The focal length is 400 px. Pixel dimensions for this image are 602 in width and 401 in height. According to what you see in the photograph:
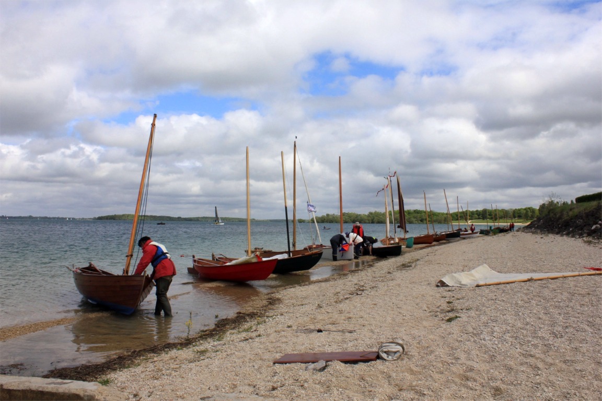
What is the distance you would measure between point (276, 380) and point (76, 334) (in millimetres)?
6909

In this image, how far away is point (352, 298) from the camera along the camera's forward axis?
1125cm

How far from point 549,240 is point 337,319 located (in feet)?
76.2

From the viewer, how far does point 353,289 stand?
1362 centimetres

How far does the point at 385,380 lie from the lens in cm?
474

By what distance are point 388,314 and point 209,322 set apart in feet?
15.5

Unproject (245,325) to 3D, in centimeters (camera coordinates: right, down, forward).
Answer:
(-131, 297, 959)

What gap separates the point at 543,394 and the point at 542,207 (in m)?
46.2

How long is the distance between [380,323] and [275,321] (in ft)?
8.90

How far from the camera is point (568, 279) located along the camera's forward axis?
10297 mm

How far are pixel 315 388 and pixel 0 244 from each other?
44253 millimetres

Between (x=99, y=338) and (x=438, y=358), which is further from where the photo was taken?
(x=99, y=338)

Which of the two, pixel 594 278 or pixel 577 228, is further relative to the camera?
pixel 577 228

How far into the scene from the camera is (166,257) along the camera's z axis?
1120cm

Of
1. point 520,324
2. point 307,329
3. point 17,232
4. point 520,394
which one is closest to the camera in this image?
point 520,394

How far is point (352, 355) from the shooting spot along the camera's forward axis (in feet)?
18.2

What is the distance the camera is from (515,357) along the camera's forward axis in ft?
17.3

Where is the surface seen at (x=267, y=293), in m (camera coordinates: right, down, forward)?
(-1.27, 3.54, 15.38)

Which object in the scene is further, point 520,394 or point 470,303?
point 470,303

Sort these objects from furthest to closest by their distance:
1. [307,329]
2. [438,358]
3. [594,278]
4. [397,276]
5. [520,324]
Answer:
[397,276]
[594,278]
[307,329]
[520,324]
[438,358]

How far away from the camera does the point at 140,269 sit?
1096 centimetres

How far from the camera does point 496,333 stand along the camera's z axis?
6277 mm

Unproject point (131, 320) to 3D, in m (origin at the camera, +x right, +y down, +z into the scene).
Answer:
(-4.63, 3.29, 11.01)
